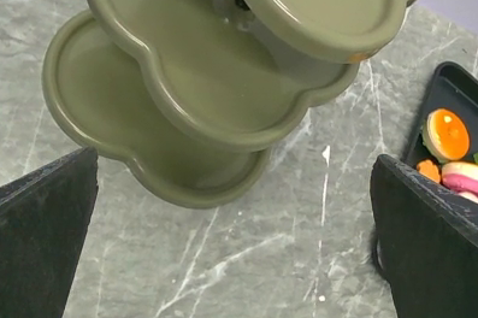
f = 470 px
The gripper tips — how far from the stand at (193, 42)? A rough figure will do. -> 23 cm
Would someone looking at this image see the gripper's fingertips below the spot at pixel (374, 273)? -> no
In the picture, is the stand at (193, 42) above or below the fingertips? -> above
